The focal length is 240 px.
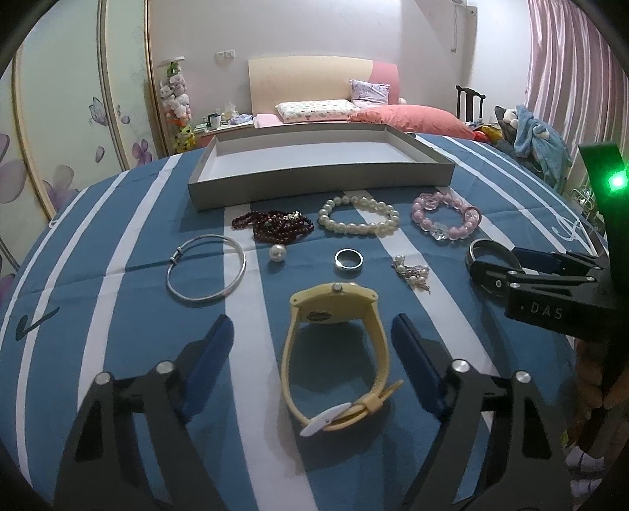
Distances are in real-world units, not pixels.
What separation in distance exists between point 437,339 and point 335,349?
0.067 meters

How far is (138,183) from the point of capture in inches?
12.56

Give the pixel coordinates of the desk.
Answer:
(118, 315)

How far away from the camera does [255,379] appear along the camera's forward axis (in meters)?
0.119

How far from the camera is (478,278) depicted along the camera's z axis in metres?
0.160

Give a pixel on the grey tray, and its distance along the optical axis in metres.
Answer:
(315,179), 0.244 metres

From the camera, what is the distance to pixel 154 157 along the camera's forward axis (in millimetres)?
1580

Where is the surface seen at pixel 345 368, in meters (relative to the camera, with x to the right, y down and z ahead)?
(0.018, 0.063, 0.125)

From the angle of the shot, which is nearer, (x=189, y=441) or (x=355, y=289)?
(x=189, y=441)

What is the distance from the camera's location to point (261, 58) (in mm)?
1540

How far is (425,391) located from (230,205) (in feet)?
0.785

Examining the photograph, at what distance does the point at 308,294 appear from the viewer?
0.120 metres

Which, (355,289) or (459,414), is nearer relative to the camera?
(459,414)

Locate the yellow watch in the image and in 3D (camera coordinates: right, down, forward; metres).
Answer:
(334, 305), at (0.011, 0.026, 0.125)

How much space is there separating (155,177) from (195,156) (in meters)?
0.086

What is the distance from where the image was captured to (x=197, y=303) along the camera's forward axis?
6.11 inches

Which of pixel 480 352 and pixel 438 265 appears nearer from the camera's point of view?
pixel 480 352

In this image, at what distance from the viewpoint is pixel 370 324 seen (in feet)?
0.410

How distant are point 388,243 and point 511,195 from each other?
0.966ft

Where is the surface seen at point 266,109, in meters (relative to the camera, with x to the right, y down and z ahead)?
(-0.425, -1.318, 1.858)
